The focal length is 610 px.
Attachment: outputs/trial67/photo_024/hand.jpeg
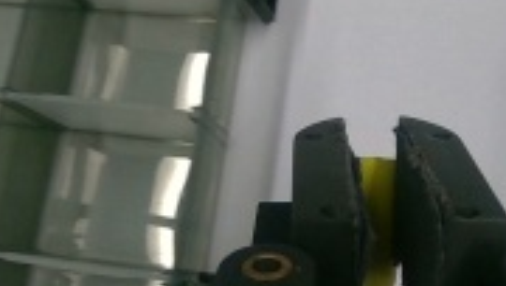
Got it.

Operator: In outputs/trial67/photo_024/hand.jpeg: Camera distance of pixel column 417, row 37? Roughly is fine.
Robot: Roughly 22 cm
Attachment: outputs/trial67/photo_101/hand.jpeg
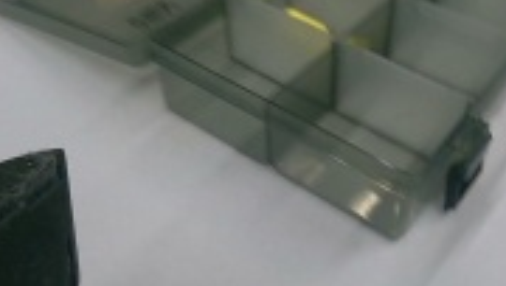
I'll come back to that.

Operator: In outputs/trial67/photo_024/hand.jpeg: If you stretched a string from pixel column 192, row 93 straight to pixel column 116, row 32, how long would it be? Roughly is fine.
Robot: Roughly 4 cm
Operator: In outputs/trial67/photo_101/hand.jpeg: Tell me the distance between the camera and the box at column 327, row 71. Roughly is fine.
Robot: Roughly 26 cm
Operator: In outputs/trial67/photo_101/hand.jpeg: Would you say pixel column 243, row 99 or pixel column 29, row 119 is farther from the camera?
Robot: Pixel column 29, row 119
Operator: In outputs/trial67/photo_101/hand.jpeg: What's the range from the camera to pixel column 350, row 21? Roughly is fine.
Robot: Roughly 31 cm
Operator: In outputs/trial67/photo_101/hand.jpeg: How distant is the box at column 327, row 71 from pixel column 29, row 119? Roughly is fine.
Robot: Roughly 14 cm
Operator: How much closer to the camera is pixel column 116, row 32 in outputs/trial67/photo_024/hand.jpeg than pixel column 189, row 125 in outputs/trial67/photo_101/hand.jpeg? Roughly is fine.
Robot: 4 cm
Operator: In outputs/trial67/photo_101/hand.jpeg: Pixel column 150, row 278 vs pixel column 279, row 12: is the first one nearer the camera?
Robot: Yes
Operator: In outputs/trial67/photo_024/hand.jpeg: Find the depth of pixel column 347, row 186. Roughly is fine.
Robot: Roughly 9 cm
